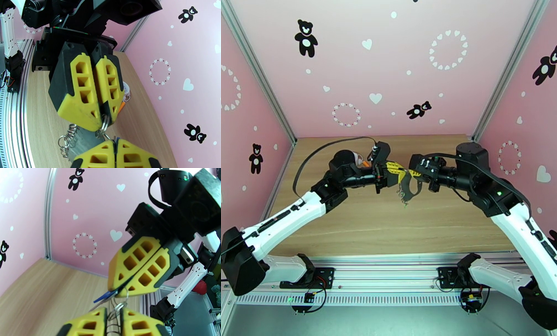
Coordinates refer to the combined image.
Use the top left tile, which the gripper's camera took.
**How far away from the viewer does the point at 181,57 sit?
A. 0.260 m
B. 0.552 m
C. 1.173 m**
B.

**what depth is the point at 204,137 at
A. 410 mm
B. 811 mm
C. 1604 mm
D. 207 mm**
A.

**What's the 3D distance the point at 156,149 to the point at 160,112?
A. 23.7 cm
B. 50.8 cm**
A.

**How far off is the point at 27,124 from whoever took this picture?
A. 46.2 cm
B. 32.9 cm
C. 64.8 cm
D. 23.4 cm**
B.

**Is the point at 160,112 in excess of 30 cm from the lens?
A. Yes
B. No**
A.

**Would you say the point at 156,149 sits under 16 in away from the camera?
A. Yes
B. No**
B.

